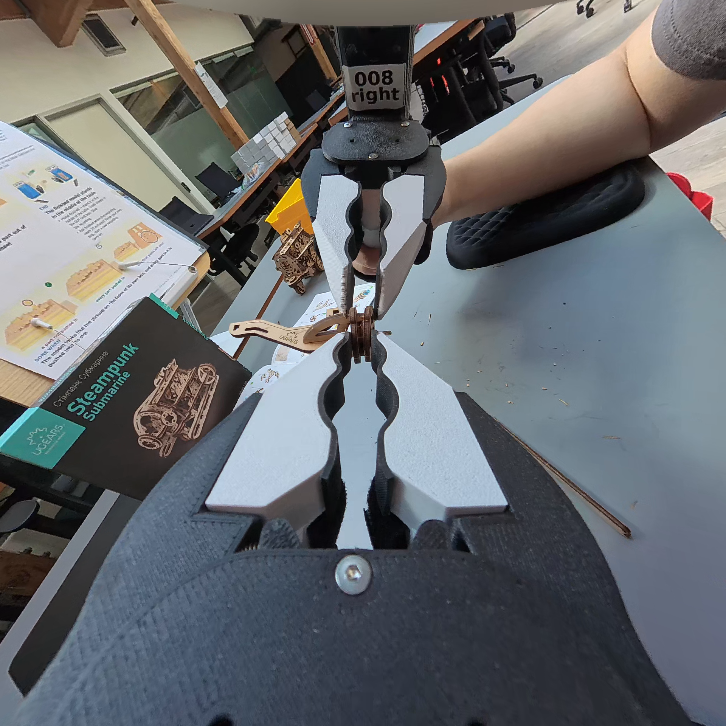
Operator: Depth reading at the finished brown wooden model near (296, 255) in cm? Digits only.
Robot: 53.0
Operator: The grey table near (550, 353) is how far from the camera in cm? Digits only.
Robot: 23.5
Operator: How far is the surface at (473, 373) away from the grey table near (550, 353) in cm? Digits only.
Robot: 5.9
